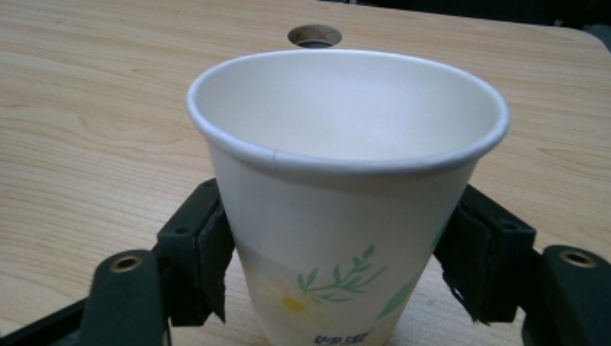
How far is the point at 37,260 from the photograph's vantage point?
0.141m

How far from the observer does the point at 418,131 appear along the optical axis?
88mm

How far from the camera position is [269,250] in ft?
0.212

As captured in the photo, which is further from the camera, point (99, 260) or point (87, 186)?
point (87, 186)

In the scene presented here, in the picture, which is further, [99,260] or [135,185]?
[135,185]

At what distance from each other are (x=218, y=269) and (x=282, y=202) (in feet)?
0.112

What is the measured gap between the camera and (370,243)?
0.188 ft

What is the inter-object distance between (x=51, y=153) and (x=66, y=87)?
7.4 cm

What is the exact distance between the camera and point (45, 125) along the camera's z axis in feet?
0.667

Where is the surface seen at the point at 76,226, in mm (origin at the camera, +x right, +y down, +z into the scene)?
(-112, 26, 153)

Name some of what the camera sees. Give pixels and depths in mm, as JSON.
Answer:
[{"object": "paper cup", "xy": [346, 195], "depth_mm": 50}]

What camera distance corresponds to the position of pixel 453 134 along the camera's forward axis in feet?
0.258

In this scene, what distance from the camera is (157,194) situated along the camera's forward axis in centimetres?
16.7

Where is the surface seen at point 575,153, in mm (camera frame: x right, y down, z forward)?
(163, -12, 190)

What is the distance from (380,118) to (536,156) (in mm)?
148

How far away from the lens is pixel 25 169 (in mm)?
178

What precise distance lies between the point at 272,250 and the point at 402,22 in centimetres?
31.3

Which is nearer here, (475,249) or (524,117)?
(475,249)
